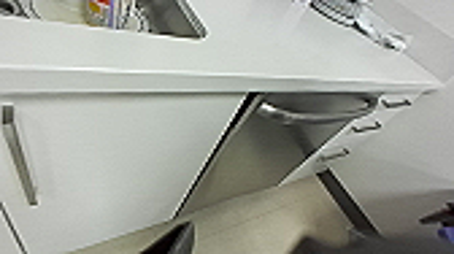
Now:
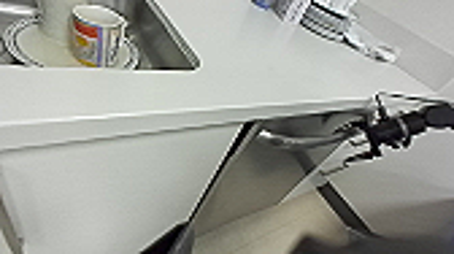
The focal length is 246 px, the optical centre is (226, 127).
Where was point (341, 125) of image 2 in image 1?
[345, 105]
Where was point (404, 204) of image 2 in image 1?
[401, 193]
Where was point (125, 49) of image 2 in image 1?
[136, 21]
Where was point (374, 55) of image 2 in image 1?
[383, 41]
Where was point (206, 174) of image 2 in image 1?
[209, 143]
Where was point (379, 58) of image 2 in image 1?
[388, 44]
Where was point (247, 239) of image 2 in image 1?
[245, 216]
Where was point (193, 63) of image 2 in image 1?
[200, 34]
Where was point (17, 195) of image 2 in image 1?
[33, 143]
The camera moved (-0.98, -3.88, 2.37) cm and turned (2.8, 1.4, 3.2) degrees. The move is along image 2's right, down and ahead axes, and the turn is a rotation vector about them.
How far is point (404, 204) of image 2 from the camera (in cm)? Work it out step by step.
Same point in image 1: (401, 193)
Lens distortion: small
Corrected for the turn = (401, 193) rotated by (-2.8, -1.4, -3.2) degrees = (398, 195)
Disparity in y = 195 - 204 = -9 px, too small to triangulate
Estimated depth ≈ 129.7 cm
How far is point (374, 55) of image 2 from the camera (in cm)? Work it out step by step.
Same point in image 1: (383, 41)
Lens distortion: small
Corrected for the turn = (383, 41) rotated by (-2.8, -1.4, -3.2) degrees = (368, 47)
Disparity in y = 47 - 55 = -8 px, too small to triangulate
Estimated depth ≈ 111.3 cm
